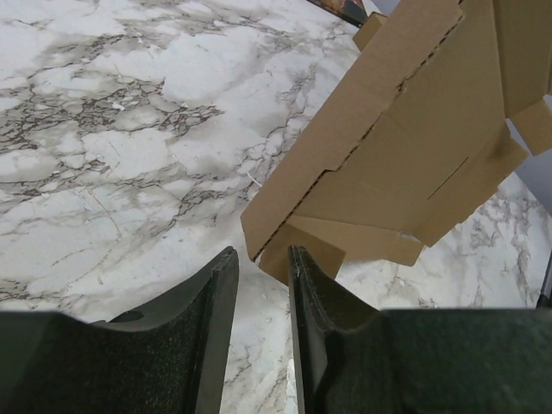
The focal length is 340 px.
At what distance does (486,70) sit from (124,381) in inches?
9.17

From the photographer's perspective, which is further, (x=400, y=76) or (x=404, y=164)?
(x=404, y=164)

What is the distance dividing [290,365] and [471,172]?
24.3 cm

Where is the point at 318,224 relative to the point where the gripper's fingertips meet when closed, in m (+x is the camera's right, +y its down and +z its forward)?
(0.029, -0.011, 0.041)

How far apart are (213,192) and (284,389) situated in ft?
0.481

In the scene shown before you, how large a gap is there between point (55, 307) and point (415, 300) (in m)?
0.288

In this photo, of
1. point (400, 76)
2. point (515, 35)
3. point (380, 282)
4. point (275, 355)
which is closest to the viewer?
point (400, 76)

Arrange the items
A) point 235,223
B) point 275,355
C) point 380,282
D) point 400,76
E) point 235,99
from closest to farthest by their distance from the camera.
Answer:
point 400,76, point 275,355, point 235,223, point 380,282, point 235,99

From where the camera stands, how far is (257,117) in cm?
33.2

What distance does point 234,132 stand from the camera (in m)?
0.305

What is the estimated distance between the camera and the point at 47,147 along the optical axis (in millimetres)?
212

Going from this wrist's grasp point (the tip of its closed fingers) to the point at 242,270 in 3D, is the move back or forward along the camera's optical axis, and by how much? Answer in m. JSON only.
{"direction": "forward", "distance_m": 0.092}

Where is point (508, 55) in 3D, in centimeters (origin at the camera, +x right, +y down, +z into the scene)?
(13.3, -9.0, 19.4)

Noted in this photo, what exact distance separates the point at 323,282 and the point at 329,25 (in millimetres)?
540

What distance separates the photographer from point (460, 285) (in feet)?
1.213

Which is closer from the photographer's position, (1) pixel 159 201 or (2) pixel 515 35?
(2) pixel 515 35

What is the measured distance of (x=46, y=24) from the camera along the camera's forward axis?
257mm

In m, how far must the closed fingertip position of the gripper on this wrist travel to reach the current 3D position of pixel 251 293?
0.096

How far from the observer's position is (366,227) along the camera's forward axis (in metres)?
0.246

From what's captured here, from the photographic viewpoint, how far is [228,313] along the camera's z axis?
0.117 meters

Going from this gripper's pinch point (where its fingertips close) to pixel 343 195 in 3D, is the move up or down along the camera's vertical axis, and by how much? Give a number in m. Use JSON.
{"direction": "up", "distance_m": 0.028}

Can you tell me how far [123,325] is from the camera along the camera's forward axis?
0.065m

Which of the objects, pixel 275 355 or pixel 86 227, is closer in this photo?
pixel 86 227

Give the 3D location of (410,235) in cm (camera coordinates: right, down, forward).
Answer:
(13.1, 2.4, 33.5)

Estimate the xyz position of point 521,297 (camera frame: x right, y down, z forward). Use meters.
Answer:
(0.310, 0.110, 0.428)

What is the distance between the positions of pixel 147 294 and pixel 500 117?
291 millimetres

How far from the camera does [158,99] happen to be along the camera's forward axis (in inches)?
10.95
